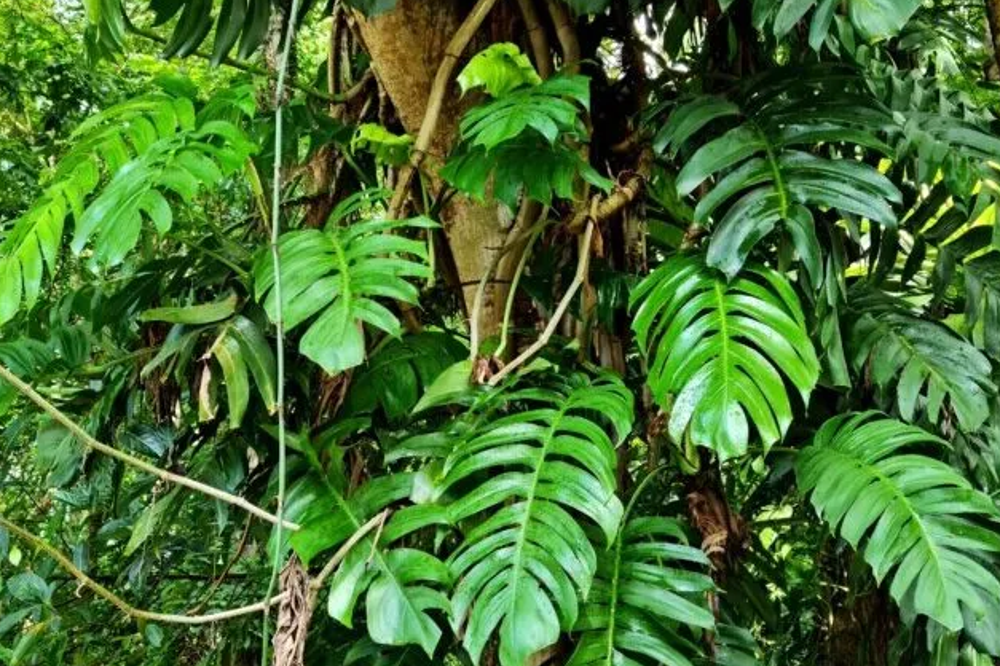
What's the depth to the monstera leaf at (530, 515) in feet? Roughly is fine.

10 ft

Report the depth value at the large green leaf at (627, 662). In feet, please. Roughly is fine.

10 ft

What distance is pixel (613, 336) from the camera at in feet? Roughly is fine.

12 ft

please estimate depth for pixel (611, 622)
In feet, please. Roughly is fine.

10 ft

